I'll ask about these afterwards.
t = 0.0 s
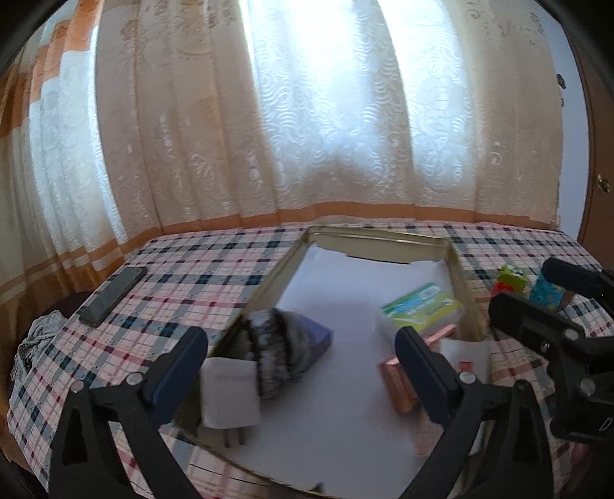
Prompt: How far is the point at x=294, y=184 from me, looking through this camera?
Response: That's 43.3 cm.

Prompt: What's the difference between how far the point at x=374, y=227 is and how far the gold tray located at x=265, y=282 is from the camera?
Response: 20.4 cm, approximately.

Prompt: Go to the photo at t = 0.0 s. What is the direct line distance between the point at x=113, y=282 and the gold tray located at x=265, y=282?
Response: About 34.3 cm apart.

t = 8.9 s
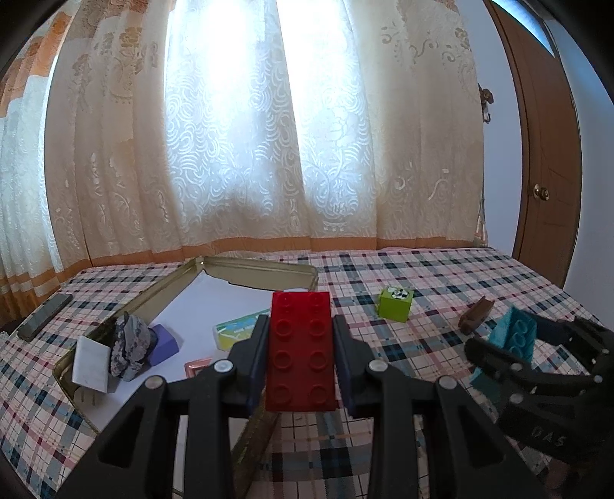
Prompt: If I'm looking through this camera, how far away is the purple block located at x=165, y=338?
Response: 20.8 cm, roughly.

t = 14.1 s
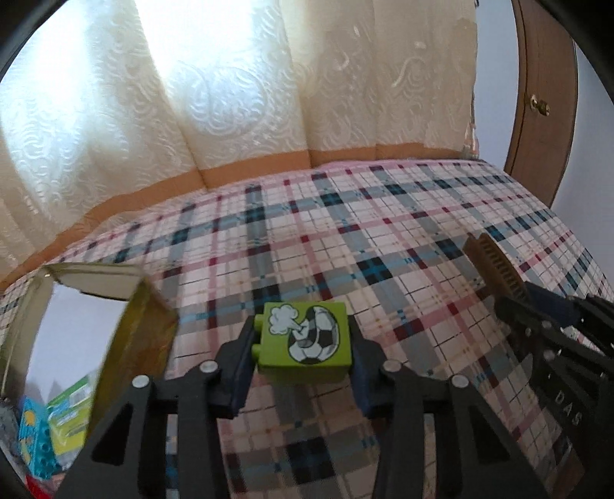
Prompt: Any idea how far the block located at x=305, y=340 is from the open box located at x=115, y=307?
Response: About 17.3 cm apart.

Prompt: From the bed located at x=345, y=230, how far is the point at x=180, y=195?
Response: Just about 22.4 cm.

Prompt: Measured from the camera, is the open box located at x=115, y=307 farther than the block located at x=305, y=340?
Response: yes

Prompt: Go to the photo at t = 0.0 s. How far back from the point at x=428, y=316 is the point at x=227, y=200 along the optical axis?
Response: Around 28.8 cm deeper.

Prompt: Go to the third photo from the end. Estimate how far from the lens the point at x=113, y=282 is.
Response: 34.2 cm from the camera.

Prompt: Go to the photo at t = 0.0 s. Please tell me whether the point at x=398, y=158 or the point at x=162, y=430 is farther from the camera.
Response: The point at x=398, y=158 is further away.

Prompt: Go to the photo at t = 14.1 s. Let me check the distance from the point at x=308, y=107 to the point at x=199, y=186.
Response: Roughly 17.5 cm in a straight line.

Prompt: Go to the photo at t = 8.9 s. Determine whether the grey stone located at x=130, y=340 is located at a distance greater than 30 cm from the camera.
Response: no

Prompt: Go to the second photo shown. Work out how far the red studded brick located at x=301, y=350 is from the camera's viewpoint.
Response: Roughly 10.1 cm.

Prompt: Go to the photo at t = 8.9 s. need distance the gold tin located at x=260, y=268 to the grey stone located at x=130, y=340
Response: The distance is about 20.4 cm.

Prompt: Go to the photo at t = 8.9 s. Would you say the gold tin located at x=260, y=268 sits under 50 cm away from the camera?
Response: yes

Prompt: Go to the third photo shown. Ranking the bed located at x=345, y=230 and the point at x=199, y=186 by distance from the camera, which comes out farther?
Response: My answer is the point at x=199, y=186.

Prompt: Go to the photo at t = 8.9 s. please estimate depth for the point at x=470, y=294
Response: About 31.4 cm from the camera.

